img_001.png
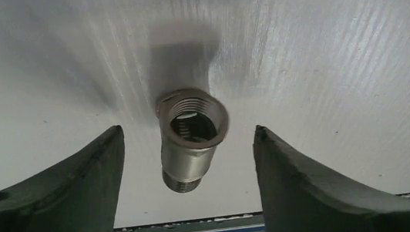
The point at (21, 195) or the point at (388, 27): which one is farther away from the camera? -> point at (388, 27)
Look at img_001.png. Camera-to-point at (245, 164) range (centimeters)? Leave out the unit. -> 22.6
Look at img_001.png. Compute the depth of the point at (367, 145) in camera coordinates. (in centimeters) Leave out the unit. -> 22.1
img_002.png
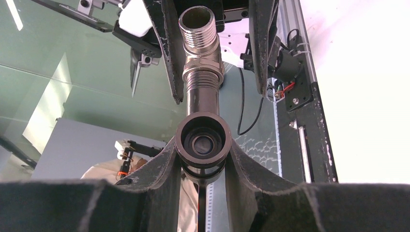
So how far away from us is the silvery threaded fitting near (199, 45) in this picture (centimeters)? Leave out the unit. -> 11.9
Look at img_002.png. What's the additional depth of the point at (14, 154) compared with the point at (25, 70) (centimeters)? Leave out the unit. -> 78.4
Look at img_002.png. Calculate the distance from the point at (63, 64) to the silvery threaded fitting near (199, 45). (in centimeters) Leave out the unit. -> 166.6
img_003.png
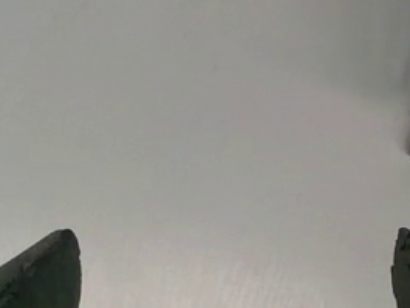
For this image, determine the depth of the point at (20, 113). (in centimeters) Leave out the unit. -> 28.7
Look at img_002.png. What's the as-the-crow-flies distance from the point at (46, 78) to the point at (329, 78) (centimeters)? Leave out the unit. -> 180.1
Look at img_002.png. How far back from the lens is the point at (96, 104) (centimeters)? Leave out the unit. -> 174.4
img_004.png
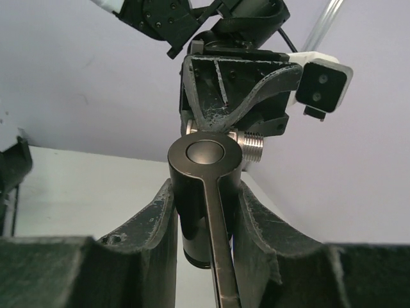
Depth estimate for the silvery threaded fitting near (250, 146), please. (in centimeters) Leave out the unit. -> 17.6
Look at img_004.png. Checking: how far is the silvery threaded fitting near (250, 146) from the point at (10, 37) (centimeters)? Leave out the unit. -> 63.1
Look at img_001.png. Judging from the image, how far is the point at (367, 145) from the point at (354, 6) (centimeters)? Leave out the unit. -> 13.5
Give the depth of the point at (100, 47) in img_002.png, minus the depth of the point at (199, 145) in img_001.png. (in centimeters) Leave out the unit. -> 119.8
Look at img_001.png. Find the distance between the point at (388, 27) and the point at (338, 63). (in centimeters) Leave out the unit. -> 2.3
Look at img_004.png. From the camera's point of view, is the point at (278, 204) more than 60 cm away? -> Yes
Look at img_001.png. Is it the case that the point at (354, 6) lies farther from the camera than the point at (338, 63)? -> No
